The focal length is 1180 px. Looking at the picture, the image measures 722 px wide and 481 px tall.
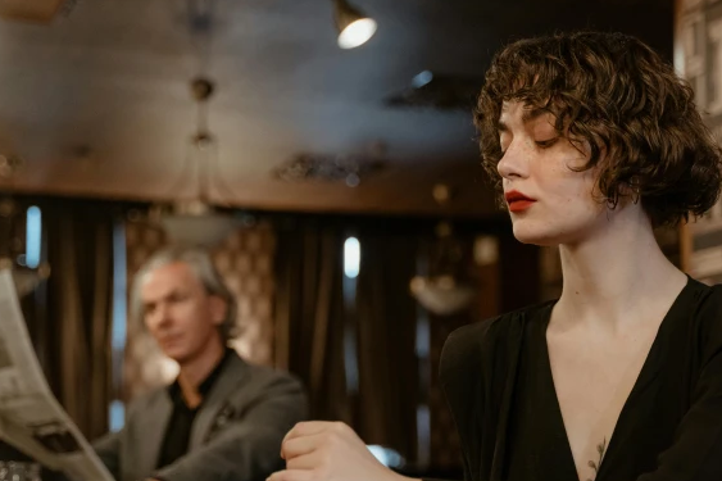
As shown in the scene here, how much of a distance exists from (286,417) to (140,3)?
2711 millimetres

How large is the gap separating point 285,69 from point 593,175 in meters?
4.61

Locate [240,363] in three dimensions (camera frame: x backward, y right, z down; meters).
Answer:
(-3.05, -0.31, 0.32)

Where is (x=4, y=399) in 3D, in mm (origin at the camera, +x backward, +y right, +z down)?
(-2526, -764, 341)

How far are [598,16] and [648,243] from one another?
3833mm

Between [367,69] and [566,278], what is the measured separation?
4532 mm

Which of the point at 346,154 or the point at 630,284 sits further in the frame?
the point at 346,154

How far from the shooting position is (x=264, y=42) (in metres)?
5.50

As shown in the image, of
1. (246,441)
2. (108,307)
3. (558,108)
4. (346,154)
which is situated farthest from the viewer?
(108,307)

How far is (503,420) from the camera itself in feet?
4.74

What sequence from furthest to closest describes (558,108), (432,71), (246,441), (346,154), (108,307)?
(108,307), (346,154), (432,71), (246,441), (558,108)

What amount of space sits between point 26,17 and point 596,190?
262 cm

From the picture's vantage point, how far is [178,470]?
2480 mm

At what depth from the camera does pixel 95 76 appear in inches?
236

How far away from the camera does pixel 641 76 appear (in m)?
1.42

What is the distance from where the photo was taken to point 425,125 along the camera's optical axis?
689 centimetres

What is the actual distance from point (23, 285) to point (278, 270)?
2.70 metres

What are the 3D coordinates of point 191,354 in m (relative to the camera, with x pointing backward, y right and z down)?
(-3.09, -0.44, 0.30)

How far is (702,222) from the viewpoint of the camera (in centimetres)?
305

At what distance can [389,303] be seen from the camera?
32.3 feet

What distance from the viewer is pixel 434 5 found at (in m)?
5.00

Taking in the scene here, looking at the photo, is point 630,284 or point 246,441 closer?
point 630,284
